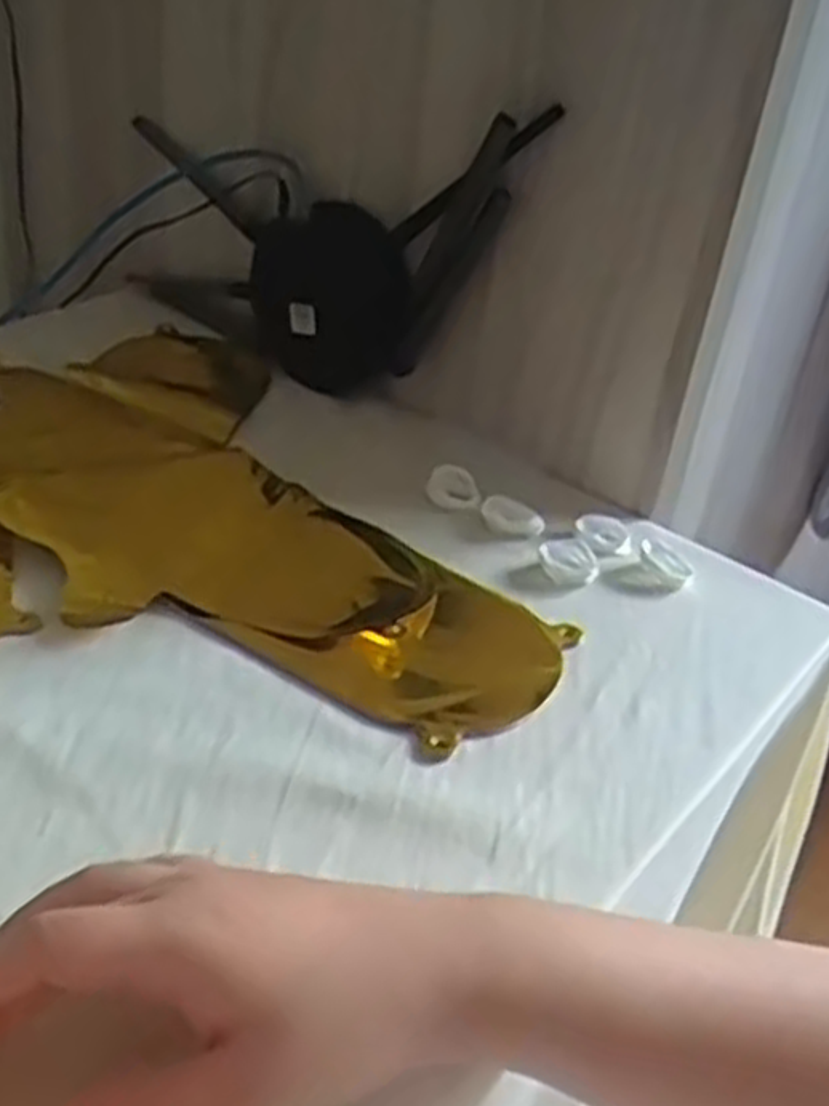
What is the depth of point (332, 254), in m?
0.716
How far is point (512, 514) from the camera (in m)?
0.644
